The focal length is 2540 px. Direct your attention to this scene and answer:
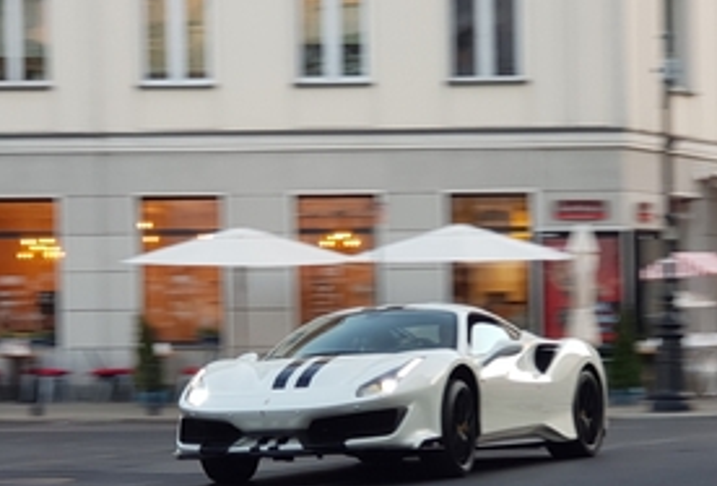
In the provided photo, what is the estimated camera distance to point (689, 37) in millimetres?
42748

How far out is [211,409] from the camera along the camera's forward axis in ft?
58.3

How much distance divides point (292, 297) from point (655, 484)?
73.1 feet

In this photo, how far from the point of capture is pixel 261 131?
129 feet

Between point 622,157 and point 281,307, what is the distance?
228 inches

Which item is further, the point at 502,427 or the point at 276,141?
the point at 276,141

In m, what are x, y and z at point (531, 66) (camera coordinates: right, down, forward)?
(2.69, -2.75, 39.63)

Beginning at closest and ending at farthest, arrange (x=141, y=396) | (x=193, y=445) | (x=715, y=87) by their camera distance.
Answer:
(x=193, y=445) → (x=141, y=396) → (x=715, y=87)

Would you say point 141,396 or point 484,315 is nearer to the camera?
point 484,315

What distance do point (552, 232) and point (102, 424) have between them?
31.7 ft

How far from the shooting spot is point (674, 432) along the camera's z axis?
26535 millimetres

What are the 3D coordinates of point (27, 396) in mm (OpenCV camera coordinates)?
(-4956, 2294, 38036)

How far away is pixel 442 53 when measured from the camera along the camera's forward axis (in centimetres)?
3955

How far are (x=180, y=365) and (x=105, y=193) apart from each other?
2890 millimetres

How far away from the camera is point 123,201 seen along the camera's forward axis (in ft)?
129

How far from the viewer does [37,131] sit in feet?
129

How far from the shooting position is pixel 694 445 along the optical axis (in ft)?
74.2

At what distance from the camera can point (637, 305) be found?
39.4 m

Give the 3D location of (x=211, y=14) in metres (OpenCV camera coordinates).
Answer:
(-2.27, -3.54, 39.47)

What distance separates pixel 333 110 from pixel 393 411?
72.1ft

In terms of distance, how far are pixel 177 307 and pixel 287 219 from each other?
7.14 feet

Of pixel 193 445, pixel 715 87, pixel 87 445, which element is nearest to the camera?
pixel 193 445
